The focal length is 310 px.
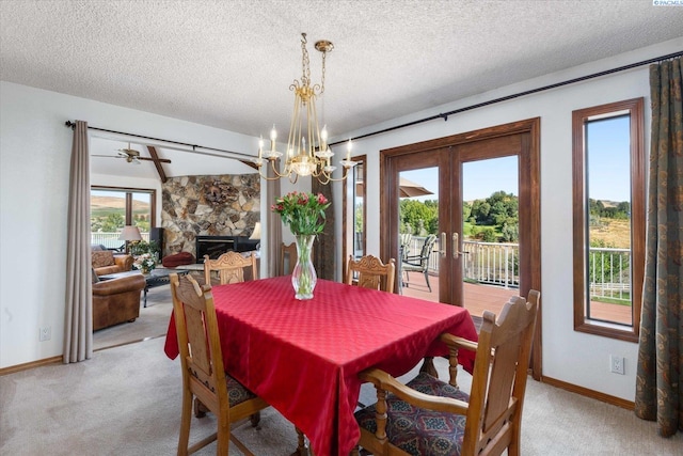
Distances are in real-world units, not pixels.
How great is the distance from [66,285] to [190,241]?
5.07 metres

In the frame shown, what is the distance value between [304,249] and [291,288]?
0.52 m

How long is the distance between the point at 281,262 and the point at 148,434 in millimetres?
2742

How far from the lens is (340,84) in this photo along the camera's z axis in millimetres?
2801

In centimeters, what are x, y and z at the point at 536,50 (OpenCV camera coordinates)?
(140, -127, 224)

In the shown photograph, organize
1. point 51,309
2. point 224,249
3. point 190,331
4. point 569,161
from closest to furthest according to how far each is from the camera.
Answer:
1. point 190,331
2. point 569,161
3. point 51,309
4. point 224,249

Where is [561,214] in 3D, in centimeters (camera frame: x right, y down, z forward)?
(178, -11, 252)

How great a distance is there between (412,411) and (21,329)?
350cm

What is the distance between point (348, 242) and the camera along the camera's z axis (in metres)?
4.37

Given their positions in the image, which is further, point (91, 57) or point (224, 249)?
point (224, 249)

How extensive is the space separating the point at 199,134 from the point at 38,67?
5.20 ft

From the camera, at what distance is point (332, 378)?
1118 millimetres

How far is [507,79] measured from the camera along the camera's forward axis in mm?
2693

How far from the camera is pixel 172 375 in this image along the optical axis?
2707 millimetres

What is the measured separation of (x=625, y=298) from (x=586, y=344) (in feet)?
1.57

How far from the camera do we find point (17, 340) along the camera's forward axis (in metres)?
2.78

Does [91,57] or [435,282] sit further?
[435,282]

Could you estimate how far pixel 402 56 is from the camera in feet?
7.57

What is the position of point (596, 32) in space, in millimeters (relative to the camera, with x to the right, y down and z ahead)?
(1646, -1263, 2020)

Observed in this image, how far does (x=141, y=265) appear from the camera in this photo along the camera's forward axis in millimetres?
5379

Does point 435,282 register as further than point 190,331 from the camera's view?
Yes

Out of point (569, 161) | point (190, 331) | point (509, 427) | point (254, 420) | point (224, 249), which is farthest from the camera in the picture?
point (224, 249)

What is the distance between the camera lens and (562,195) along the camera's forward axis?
2520 mm
